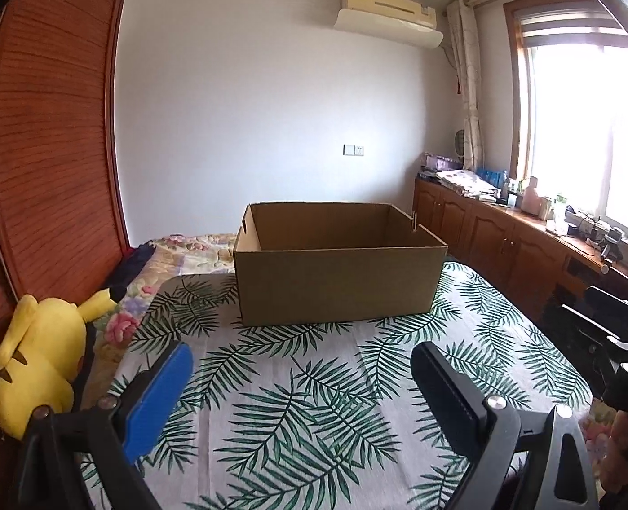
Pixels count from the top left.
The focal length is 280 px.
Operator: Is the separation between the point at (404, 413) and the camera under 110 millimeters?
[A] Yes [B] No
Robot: [B]
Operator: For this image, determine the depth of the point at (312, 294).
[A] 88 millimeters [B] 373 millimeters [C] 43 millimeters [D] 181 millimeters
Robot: [B]
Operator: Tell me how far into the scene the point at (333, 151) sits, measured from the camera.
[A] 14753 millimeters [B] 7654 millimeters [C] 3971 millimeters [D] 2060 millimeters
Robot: [D]
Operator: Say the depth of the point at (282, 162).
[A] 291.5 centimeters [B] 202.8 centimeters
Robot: [B]
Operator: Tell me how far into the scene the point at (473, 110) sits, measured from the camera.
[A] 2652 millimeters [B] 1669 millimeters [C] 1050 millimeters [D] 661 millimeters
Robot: [B]
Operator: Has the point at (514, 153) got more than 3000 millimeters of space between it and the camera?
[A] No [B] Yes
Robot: [A]
